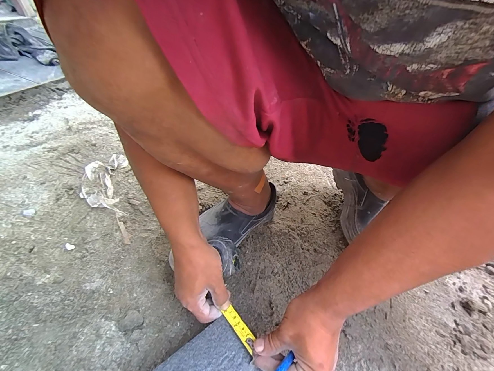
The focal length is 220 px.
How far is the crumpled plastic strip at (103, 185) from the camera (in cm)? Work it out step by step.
Edge pixels: (118, 154), (118, 216)
Real span ≈ 14.3 cm
Span in pixels = 216 - 154 = 62 px
Distance from the camera = focal length · real span / span in pixels = 220 · 14.3 / 62 = 50.7 cm
